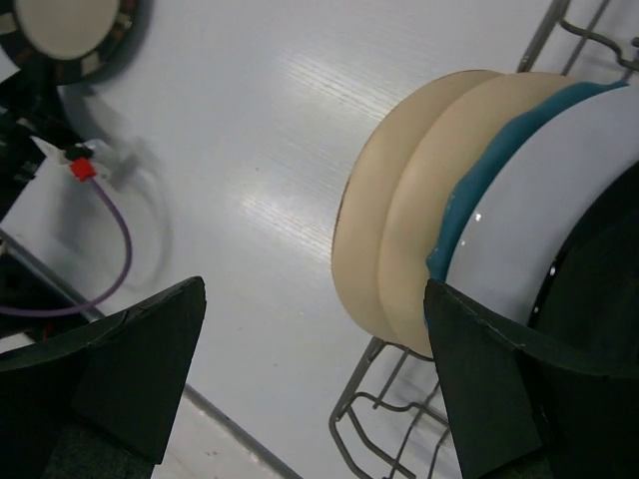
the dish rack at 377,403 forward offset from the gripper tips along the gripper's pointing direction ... 29 millimeters
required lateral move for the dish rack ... right
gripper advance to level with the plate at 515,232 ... 42 millimeters
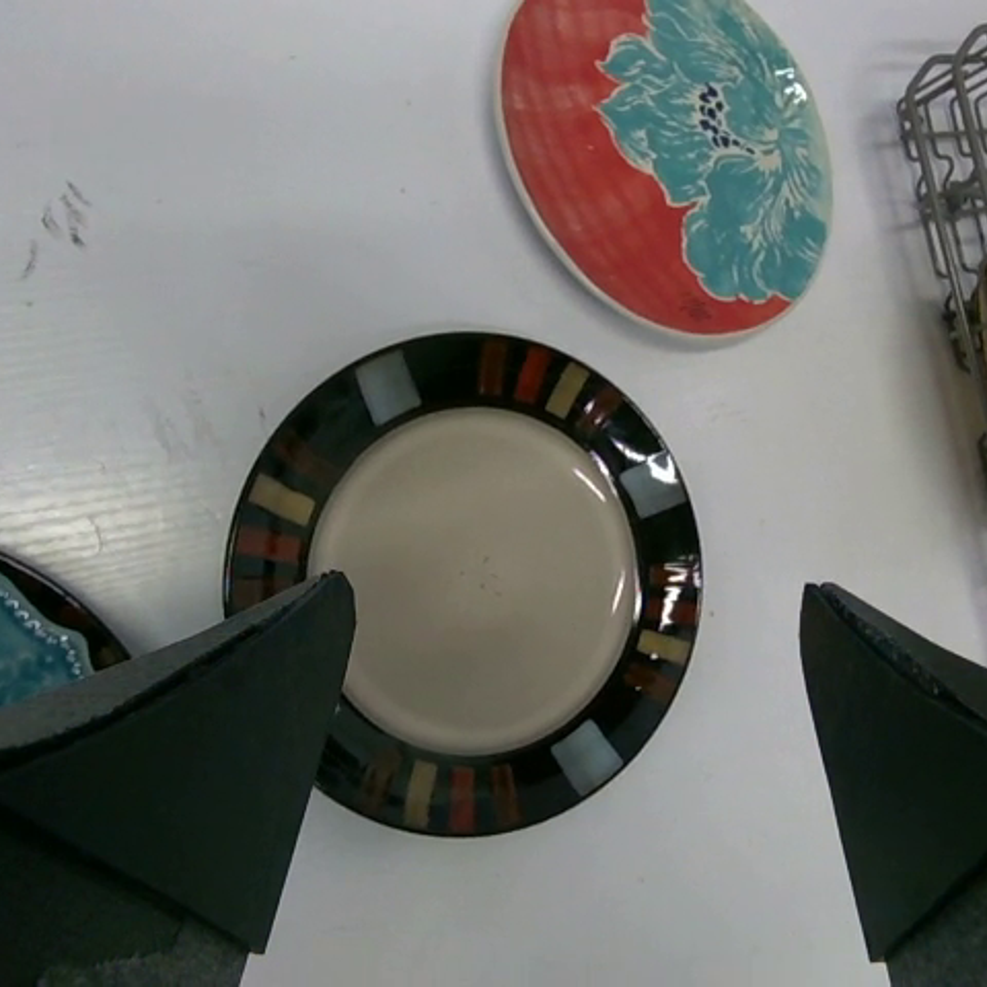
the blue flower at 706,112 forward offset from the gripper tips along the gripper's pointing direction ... 386 millimeters
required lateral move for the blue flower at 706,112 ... right
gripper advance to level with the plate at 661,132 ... 360 millimeters
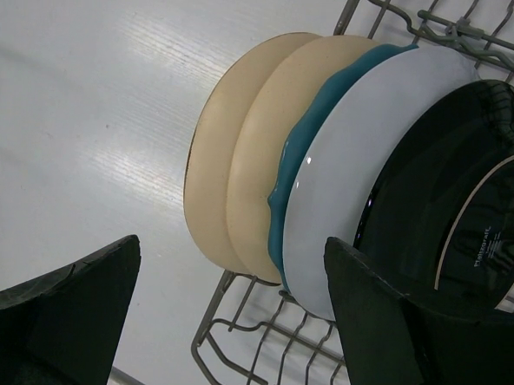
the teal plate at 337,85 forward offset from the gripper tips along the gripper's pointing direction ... 98 millimeters
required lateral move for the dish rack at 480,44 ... right
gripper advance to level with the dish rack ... 216 millimeters
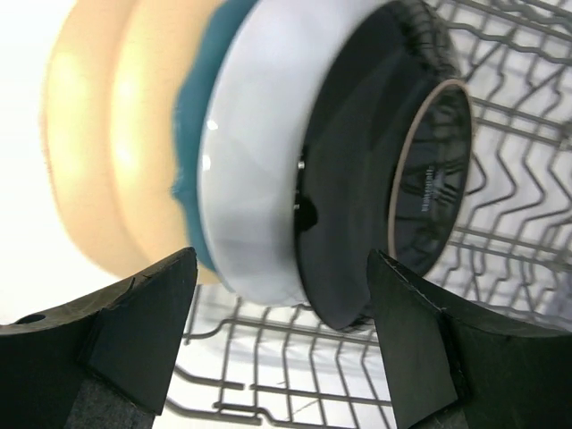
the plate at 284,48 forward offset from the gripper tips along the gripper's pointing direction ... 71 millimeters
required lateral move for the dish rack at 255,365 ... left
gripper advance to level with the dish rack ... 23 millimeters
